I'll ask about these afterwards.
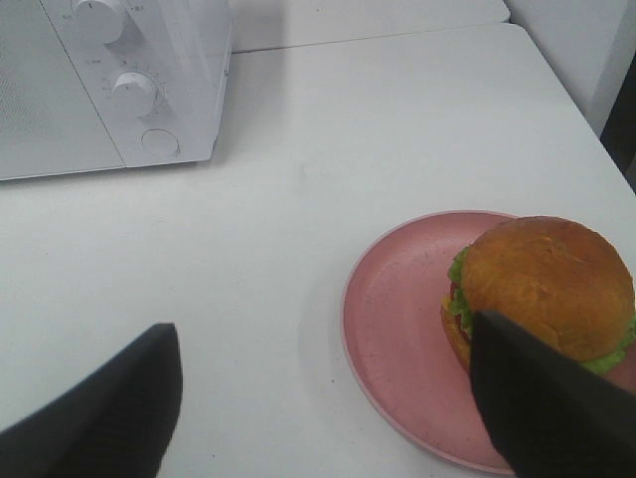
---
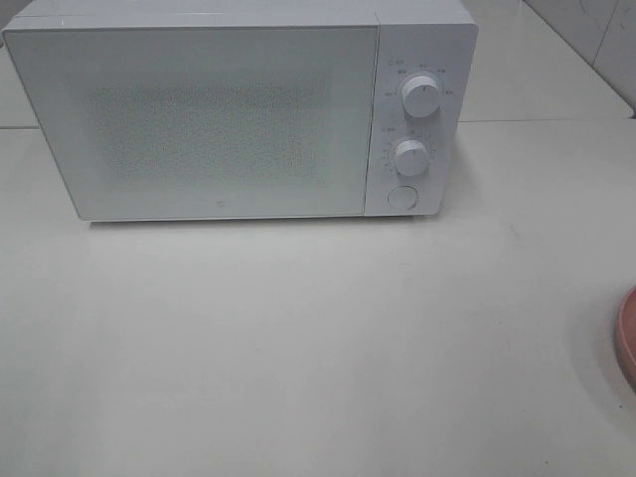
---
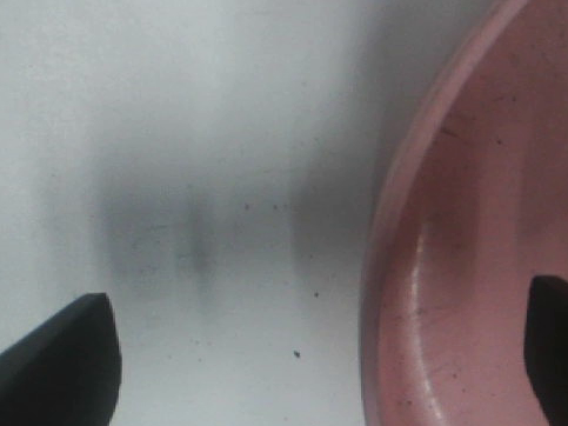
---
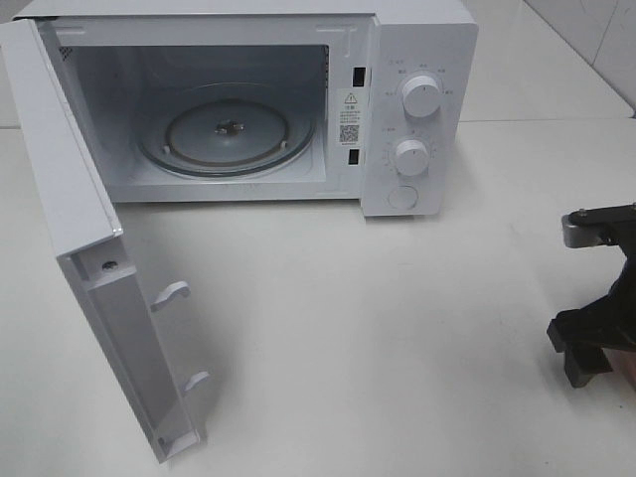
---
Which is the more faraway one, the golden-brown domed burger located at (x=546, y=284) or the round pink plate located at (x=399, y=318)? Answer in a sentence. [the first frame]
As for the golden-brown domed burger located at (x=546, y=284) and the round pink plate located at (x=399, y=318), the farther away is the round pink plate.
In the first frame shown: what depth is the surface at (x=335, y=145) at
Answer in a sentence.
The surface at (x=335, y=145) is at a depth of 56.0 centimetres.
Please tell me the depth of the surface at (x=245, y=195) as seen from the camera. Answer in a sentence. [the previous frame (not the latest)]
The depth of the surface at (x=245, y=195) is 14.8 centimetres.
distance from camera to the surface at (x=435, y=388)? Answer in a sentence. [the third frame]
The surface at (x=435, y=388) is at a depth of 15.4 centimetres.
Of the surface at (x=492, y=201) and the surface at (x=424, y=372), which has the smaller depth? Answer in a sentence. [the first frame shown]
Depth-wise, of the surface at (x=492, y=201) and the surface at (x=424, y=372), the nearer is the surface at (x=424, y=372).
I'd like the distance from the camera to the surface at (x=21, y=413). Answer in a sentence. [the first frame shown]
Relative to the camera, the surface at (x=21, y=413) sits at a depth of 38.3 centimetres.
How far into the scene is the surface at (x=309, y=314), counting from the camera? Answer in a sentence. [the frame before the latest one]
The z-distance from the camera to the surface at (x=309, y=314) is 15.9 centimetres.
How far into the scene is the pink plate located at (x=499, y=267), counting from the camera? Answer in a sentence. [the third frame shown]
The estimated depth of the pink plate located at (x=499, y=267) from the camera is 14.6 centimetres.
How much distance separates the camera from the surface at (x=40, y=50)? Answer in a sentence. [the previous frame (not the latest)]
By my estimate, the surface at (x=40, y=50) is 13.4 centimetres from the camera.
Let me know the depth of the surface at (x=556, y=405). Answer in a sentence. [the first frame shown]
The distance between the lens and the surface at (x=556, y=405) is 8.3 centimetres.
